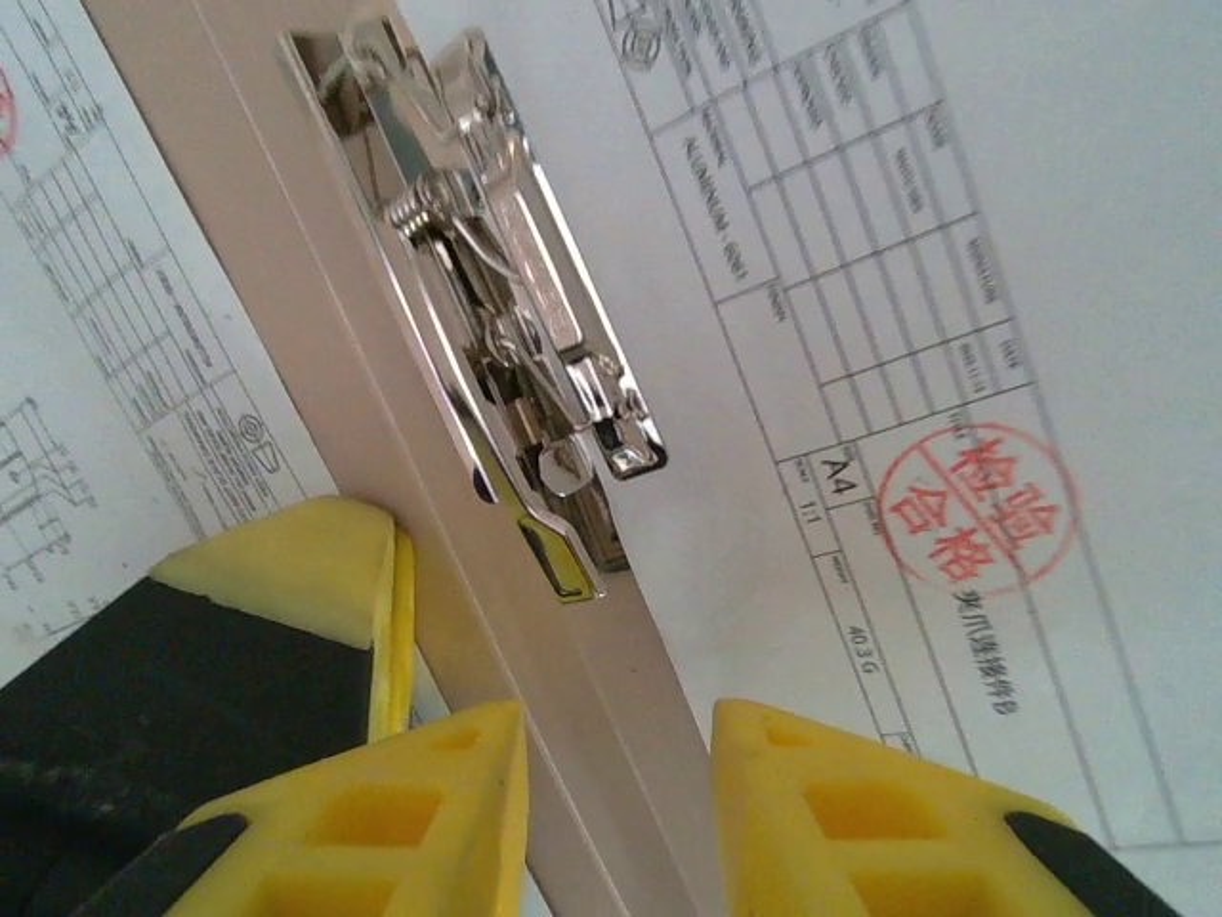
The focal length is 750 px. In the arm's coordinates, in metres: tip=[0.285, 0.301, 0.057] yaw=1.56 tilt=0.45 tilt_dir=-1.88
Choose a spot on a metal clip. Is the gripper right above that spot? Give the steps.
Metal clip: pixel (499, 325)
Going straight down, the gripper lands at: (709, 605)
Error right in the picture ≈ -0.035 m
Error up in the picture ≈ 0.044 m
Picture right, in the arm's axes = (cos(yaw), sin(yaw)) = (cos(1.56), sin(1.56)) = (0.011, 1.000)
Picture up, in the arm's axes = (-sin(yaw), cos(yaw)) = (-1.000, 0.011)
Move = error right × picture right + error up × picture up = -0.035 × (0.011, 1.000) + 0.044 × (-1.000, 0.011) = (-0.044, -0.035) m
Target = tip + move = (0.285, 0.301) + (-0.044, -0.035) = (0.241, 0.266) m
Distance to move = √((-0.044)² + (-0.035)²) = 0.056 m
Lined up (within 0.02 m)? 0.056 ≥ 0.02, so no
